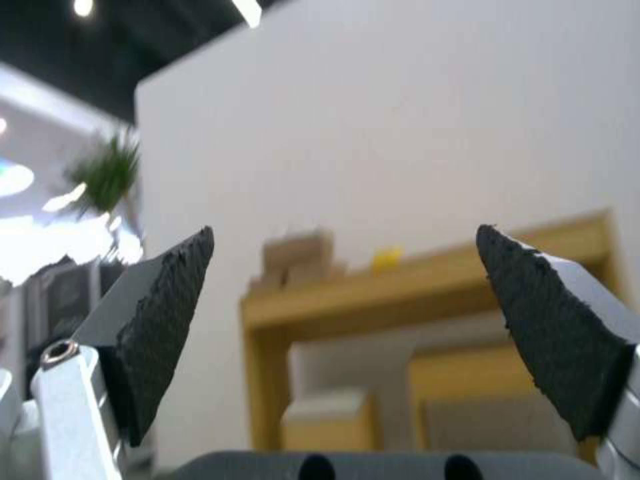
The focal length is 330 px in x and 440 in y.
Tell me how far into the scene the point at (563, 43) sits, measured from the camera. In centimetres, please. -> 96.4
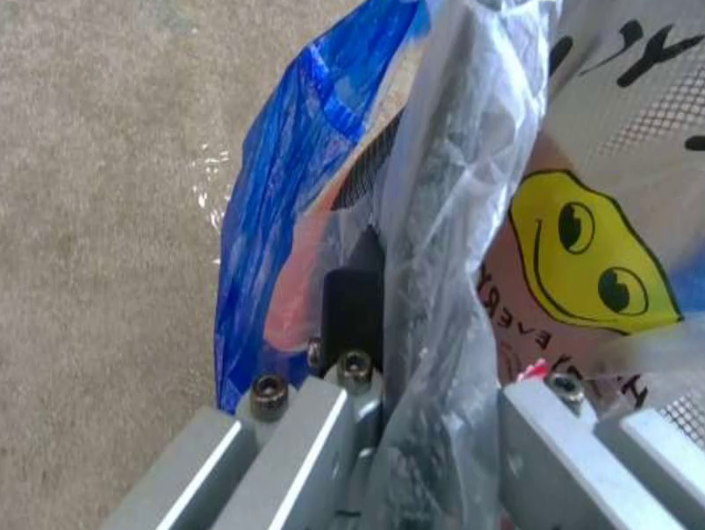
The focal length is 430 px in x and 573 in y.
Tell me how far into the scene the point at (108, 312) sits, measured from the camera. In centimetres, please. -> 38.3
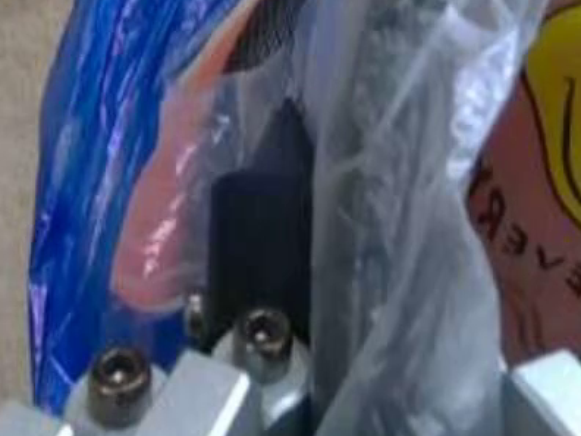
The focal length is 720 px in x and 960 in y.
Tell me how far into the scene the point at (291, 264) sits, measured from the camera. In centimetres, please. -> 10.8
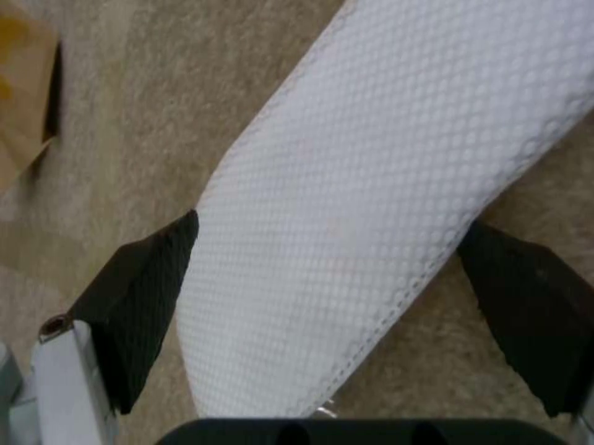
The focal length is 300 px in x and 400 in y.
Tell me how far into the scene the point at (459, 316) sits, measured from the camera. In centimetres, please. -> 11.3
